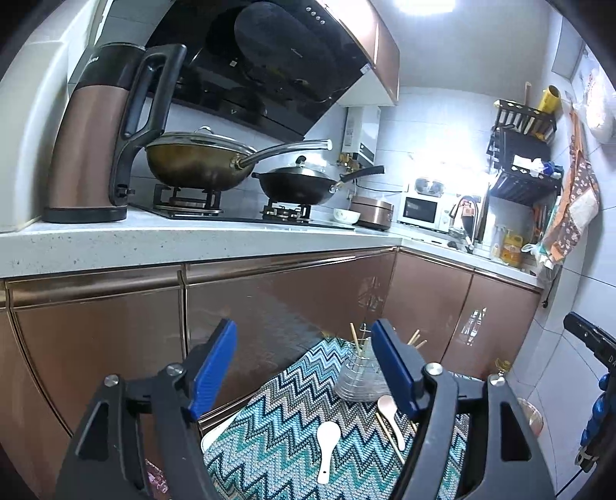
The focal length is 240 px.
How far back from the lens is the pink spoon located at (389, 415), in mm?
Approx. 407 mm.
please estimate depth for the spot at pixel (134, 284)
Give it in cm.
Approx. 23.2 cm.
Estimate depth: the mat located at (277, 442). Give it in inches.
Approx. 12.6 in.
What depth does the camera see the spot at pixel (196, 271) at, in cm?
Approx. 30.7 cm.
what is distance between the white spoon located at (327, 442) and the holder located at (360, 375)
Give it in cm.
Approx. 16.0 cm.
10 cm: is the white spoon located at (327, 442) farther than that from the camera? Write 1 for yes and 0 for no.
1
